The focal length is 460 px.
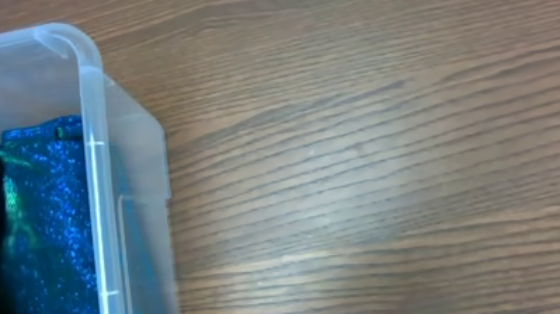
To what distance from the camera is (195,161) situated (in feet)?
1.265

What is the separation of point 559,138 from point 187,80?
0.304 metres

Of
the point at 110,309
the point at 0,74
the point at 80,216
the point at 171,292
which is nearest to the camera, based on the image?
the point at 110,309

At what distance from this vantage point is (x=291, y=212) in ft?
1.199

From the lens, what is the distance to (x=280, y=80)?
386mm

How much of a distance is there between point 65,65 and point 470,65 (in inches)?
11.59

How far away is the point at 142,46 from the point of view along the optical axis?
0.411 m

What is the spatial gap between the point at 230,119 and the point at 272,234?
10.2 centimetres

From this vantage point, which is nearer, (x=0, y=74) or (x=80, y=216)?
(x=0, y=74)

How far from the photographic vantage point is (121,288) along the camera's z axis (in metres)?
0.243

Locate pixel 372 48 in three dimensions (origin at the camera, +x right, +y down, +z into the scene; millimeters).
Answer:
(77, -89, 377)

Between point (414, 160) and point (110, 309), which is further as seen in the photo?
point (414, 160)

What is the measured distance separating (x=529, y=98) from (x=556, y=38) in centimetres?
5.3

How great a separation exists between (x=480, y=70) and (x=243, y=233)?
230 mm

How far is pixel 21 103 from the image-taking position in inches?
12.72

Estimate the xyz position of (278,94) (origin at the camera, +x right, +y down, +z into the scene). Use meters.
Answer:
(0.000, -0.051, 0.384)

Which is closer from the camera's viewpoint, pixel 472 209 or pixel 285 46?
pixel 472 209

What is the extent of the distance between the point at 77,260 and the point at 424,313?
10.18 inches

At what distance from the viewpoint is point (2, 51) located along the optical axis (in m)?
0.273

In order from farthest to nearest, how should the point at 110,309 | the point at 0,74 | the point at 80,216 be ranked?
the point at 80,216 > the point at 0,74 > the point at 110,309

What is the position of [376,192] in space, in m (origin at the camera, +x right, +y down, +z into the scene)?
(0.077, 0.029, 0.357)

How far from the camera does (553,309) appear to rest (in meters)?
0.321

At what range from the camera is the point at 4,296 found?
0.330 meters
